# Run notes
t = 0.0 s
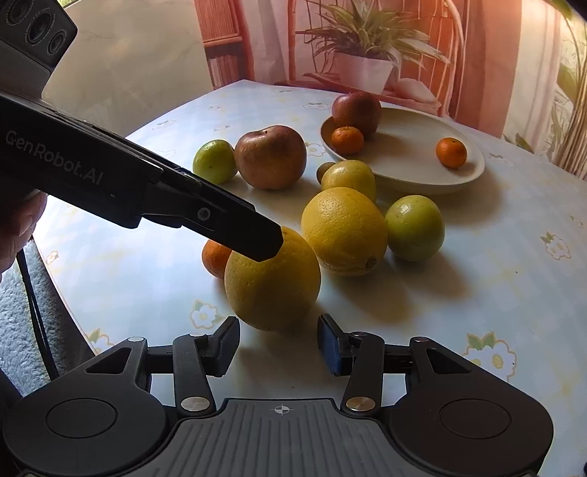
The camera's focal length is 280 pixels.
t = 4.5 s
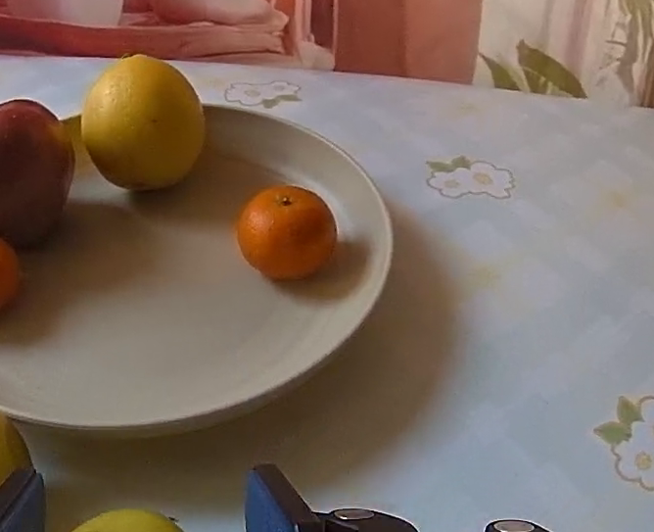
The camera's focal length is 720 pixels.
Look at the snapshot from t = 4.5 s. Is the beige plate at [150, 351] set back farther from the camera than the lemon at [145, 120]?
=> no
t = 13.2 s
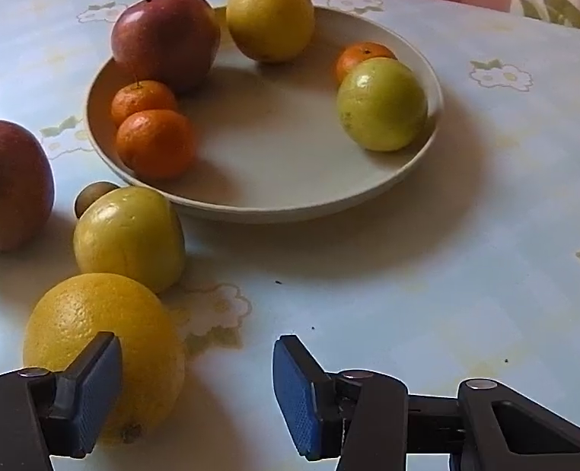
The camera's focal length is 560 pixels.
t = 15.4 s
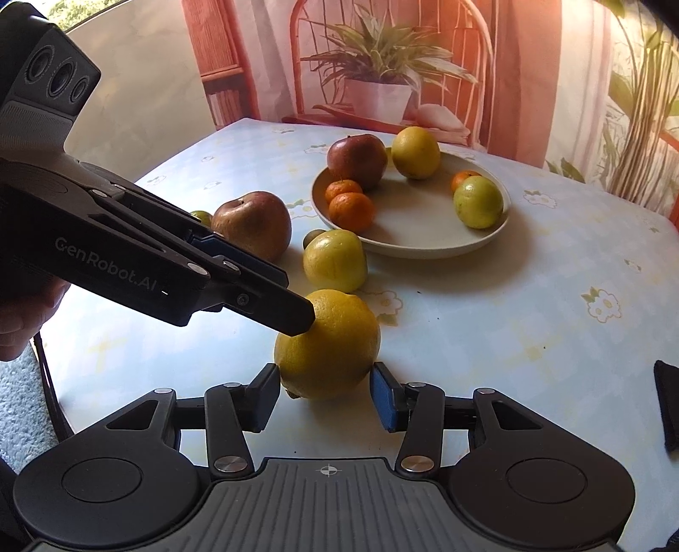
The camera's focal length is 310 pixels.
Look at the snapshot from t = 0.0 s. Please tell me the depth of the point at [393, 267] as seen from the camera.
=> 0.197 meters
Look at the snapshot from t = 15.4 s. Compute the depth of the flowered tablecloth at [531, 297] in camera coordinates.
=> 0.212 meters
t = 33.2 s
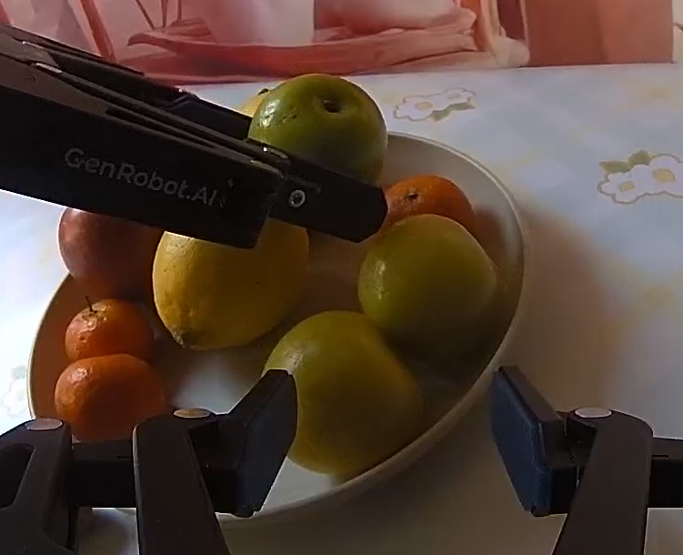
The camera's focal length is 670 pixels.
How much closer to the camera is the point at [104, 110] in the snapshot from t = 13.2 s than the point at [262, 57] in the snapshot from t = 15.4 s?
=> 0.262 meters
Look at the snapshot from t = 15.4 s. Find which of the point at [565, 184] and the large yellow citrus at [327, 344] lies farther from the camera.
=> the point at [565, 184]
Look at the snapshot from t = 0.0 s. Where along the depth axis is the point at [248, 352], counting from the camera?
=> 0.159 meters
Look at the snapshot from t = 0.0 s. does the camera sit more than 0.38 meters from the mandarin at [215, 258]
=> no
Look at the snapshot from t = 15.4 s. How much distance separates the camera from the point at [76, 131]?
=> 0.717 meters
